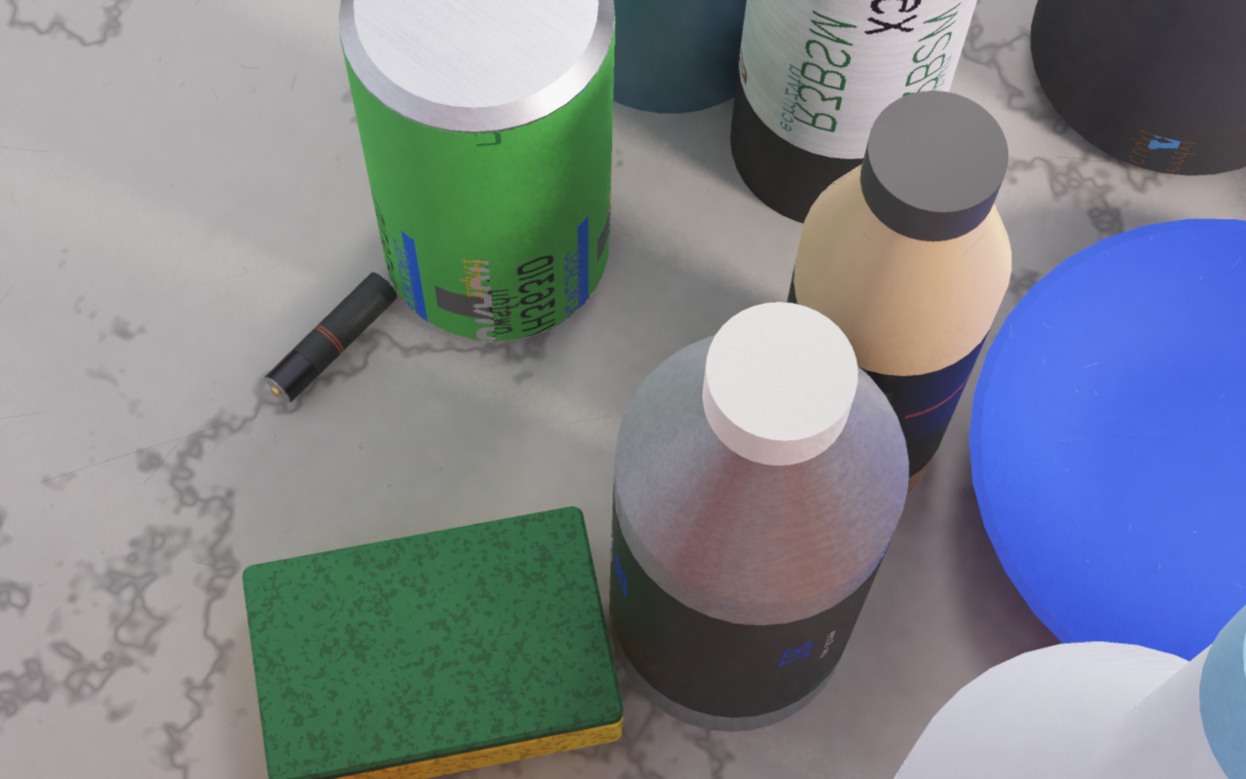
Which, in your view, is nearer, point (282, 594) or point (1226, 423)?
point (282, 594)

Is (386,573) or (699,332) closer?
(386,573)

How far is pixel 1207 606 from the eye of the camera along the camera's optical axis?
52.9cm

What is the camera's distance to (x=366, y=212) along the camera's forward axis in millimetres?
579

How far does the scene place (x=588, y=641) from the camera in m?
0.500

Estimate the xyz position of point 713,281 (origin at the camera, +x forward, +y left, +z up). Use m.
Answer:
(0.571, -0.026, 0.032)

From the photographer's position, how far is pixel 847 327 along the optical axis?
0.448 m

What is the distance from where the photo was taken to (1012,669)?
1.069 feet

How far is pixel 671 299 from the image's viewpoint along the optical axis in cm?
56.9

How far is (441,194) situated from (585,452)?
99 millimetres

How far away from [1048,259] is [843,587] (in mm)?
191

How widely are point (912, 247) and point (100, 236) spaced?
0.263 meters

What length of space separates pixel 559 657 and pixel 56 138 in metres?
0.229

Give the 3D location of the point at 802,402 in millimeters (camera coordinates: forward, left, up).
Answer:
(382, -35, -3)

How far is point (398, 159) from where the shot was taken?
18.78 inches

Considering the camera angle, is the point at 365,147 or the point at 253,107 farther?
the point at 253,107

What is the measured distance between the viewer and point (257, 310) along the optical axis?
0.565 meters
